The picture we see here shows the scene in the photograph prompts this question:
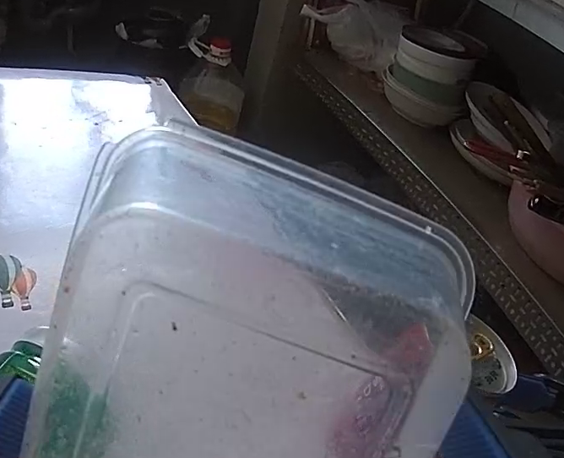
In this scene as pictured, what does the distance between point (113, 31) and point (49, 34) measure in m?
0.329

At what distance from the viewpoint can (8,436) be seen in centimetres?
8.9

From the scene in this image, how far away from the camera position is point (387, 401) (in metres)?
0.091

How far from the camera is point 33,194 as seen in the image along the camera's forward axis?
385 millimetres

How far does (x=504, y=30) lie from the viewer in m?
1.145

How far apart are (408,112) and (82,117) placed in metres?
0.637

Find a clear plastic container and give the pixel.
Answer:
[244,392]

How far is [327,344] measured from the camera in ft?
0.291

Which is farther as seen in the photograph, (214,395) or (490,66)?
(490,66)

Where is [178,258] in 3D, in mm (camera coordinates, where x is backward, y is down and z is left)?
(-86, 5, 17)

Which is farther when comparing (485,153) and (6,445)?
(485,153)

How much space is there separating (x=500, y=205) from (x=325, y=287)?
80.6 centimetres

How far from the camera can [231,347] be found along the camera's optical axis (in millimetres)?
88

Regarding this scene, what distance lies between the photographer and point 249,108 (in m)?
1.247

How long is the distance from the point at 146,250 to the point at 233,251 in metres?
0.015

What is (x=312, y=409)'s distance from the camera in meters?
0.090

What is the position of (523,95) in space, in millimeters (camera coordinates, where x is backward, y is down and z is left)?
(-1093, -309, -565)

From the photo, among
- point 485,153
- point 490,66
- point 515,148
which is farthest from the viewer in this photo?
point 490,66
